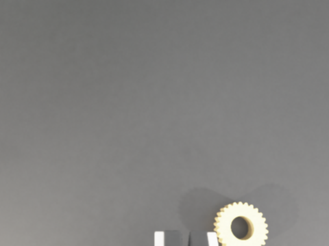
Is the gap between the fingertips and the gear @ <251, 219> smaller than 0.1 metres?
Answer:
yes
